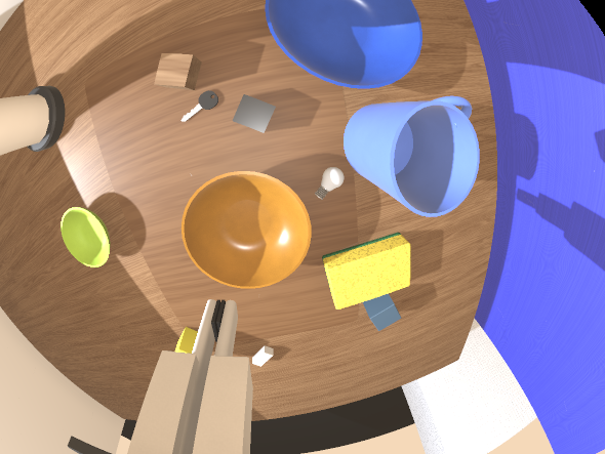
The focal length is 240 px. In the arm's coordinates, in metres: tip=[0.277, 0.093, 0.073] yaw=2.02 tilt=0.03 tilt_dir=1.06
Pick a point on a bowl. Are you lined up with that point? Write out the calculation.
Bowl: pixel (246, 230)
Spot straight below the gripper: (243, 215)
Offset right in the image ≈ 0.003 m
Offset up in the image ≈ -0.018 m
Image right, in the arm's axes = (cos(yaw), sin(yaw)) = (cos(2.02), sin(2.02)) = (-0.434, 0.901)
Image up, in the arm's axes = (-sin(yaw), cos(yaw)) = (-0.901, -0.434)
Move = offset right · image right + offset up · image up = 0.003 · (-0.434, 0.901) + (-0.018) · (-0.901, -0.434) = (0.015, 0.011) m
Target = tip + move = (0.277, 0.093) + (0.015, 0.011) = (0.292, 0.104) m
Length of the move = √(0.015² + 0.011²) = 0.019 m
Lined up (within 0.02 m)? 0.019 < 0.02, so yes
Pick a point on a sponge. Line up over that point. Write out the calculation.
Sponge: pixel (368, 270)
Spot straight below the gripper: (243, 215)
Offset right in the image ≈ 0.149 m
Offset up in the image ≈ -0.057 m
Image right, in the arm's axes = (cos(yaw), sin(yaw)) = (cos(2.02), sin(2.02)) = (-0.434, 0.901)
Image up, in the arm's axes = (-sin(yaw), cos(yaw)) = (-0.901, -0.434)
Move = offset right · image right + offset up · image up = 0.149 · (-0.434, 0.901) + (-0.057) · (-0.901, -0.434) = (-0.013, 0.159) m
Target = tip + move = (0.277, 0.093) + (-0.013, 0.159) = (0.264, 0.252) m
Length of the move = √((-0.013)² + 0.159²) = 0.160 m
Lined up already (within 0.02 m)? 0.160 ≥ 0.02, so no
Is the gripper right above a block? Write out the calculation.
Block: pixel (253, 113)
Spot straight below the gripper: (243, 215)
Offset right in the image ≈ 0.015 m
Offset up in the image ≈ 0.111 m
Image right, in the arm's axes = (cos(yaw), sin(yaw)) = (cos(2.02), sin(2.02)) = (-0.434, 0.901)
Image up, in the arm's axes = (-sin(yaw), cos(yaw)) = (-0.901, -0.434)
Move = offset right · image right + offset up · image up = 0.015 · (-0.434, 0.901) + 0.111 · (-0.901, -0.434) = (-0.107, -0.035) m
Target = tip + move = (0.277, 0.093) + (-0.107, -0.035) = (0.170, 0.058) m
Length of the move = √((-0.107)² + (-0.035)²) = 0.113 m
Lined up (within 0.02 m)? 0.113 ≥ 0.02, so no
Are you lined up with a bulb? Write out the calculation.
Bulb: pixel (329, 181)
Spot straight below the gripper: (243, 215)
Offset right in the image ≈ 0.090 m
Offset up in the image ≈ 0.044 m
Image right, in the arm's axes = (cos(yaw), sin(yaw)) = (cos(2.02), sin(2.02)) = (-0.434, 0.901)
Image up, in the arm's axes = (-sin(yaw), cos(yaw)) = (-0.901, -0.434)
Move = offset right · image right + offset up · image up = 0.090 · (-0.434, 0.901) + 0.044 · (-0.901, -0.434) = (-0.079, 0.062) m
Target = tip + move = (0.277, 0.093) + (-0.079, 0.062) = (0.198, 0.155) m
Length of the move = √((-0.079)² + 0.062²) = 0.100 m
Lined up (within 0.02 m)? 0.100 ≥ 0.02, so no
